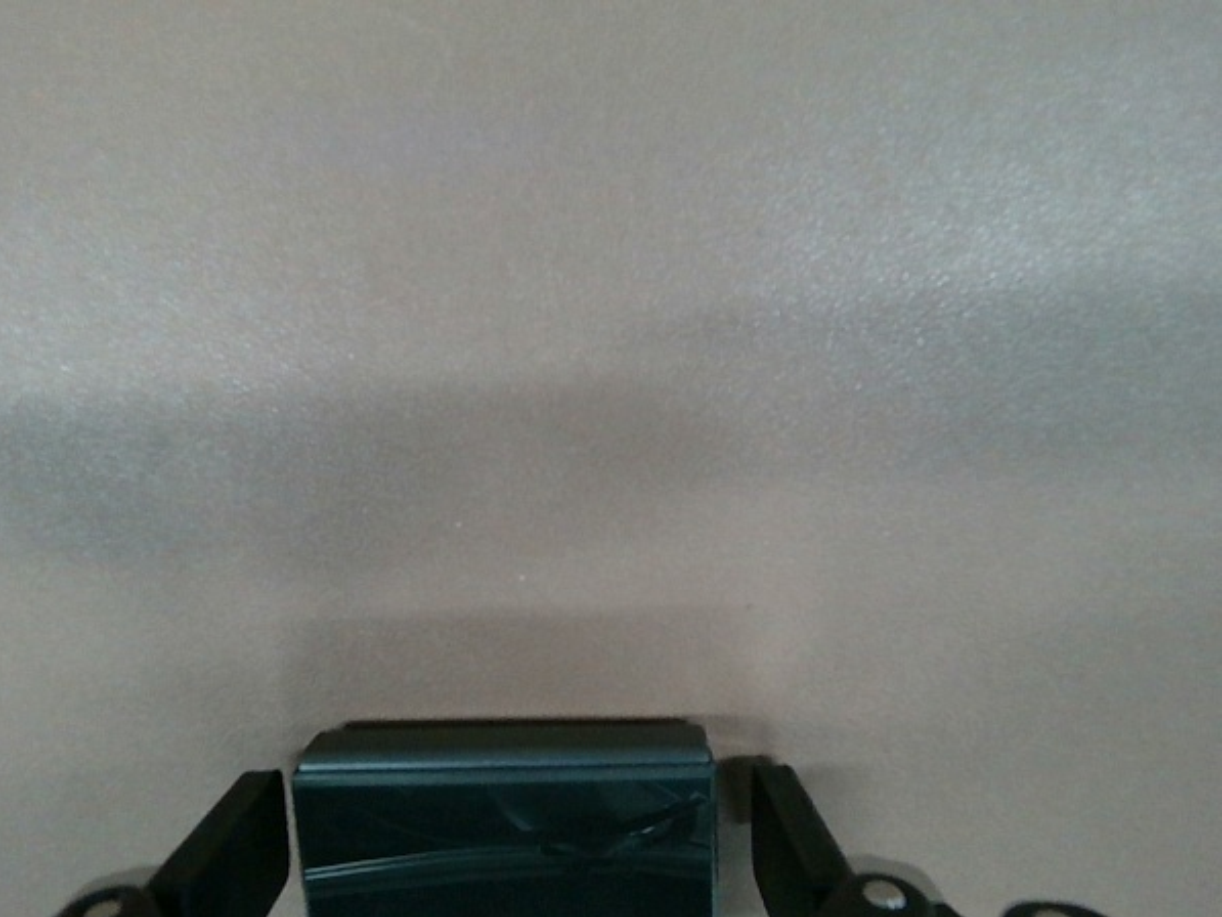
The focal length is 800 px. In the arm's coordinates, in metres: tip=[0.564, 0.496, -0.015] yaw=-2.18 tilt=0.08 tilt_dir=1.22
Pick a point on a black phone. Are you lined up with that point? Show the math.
Black phone: at (502, 840)
Where the gripper would land: (519, 782)
Gap right in the picture ~ 0.002 m
Gap up in the picture ~ 0.008 m (measured in the arm's xy plane; from this camera angle, the point appears below the landing spot)
Picture right, in the arm's axes = (cos(yaw), sin(yaw)) = (cos(-2.18), sin(-2.18)) = (-0.572, -0.820)
Picture up, in the arm's axes = (-sin(yaw), cos(yaw)) = (0.820, -0.572)
Move = gap right * picture right + gap up * picture up = 0.002 * (-0.572, -0.820) + 0.008 * (0.820, -0.572) = (0.005, -0.006) m
Goal = tip + move = (0.564, 0.496) + (0.005, -0.006) = (0.569, 0.490) m
Length of the move = sqrt(0.005**2 + (-0.006)**2) = 0.008 m
Lined up (within 0.02 m)? 0.008 < 0.02, so yes
